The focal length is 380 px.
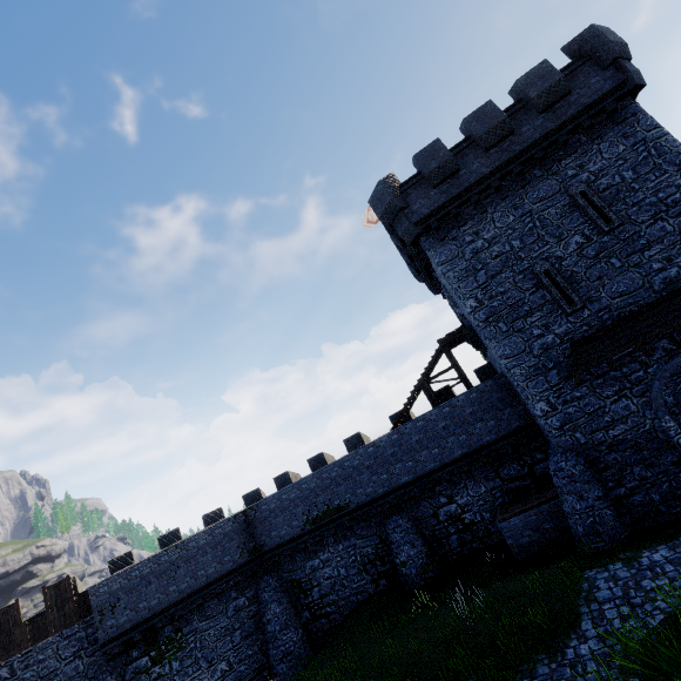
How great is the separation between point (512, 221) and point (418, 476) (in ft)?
41.8

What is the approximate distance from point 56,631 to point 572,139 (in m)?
32.3

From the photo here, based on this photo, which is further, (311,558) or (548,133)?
(311,558)

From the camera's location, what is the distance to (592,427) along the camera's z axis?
14.3 meters

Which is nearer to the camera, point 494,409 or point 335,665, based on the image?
point 335,665

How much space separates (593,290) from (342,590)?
18.8 metres

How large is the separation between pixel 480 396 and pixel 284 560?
47.0 feet

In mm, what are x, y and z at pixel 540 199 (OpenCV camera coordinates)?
(8425, -5994, 16003)

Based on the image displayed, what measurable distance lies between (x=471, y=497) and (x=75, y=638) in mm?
20214

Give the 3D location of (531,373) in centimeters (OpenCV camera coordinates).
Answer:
(757, 132, 1525)

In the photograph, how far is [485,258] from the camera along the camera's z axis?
54.0ft

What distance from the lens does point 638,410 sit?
45.6 ft

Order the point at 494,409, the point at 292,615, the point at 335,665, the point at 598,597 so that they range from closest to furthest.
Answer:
1. the point at 598,597
2. the point at 335,665
3. the point at 494,409
4. the point at 292,615

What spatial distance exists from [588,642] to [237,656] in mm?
17926

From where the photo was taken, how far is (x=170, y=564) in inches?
792

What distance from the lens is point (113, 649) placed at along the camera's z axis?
18.0 m

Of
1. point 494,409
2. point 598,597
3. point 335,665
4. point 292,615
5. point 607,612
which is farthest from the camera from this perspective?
point 292,615

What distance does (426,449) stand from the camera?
1922 centimetres

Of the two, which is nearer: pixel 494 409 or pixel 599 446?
pixel 599 446

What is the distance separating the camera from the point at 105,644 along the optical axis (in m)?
17.9

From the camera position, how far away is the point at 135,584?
19262 millimetres

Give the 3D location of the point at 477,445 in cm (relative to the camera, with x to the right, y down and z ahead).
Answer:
(655, 504, 1843)

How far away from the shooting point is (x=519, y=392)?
1639 cm
